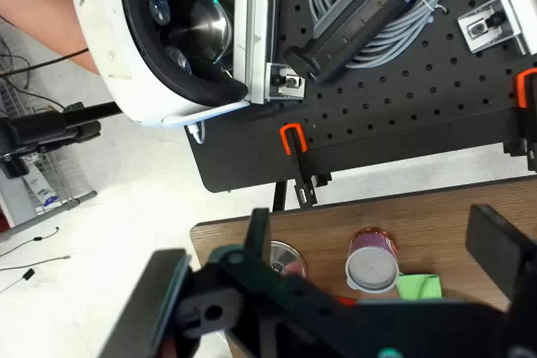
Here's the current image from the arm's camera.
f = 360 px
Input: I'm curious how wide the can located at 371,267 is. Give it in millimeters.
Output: Just about 61 mm.
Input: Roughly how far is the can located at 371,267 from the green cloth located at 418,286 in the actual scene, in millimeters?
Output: Looks like 89 mm.
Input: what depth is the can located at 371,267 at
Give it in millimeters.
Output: The camera is 458 mm from the can located at 371,267.
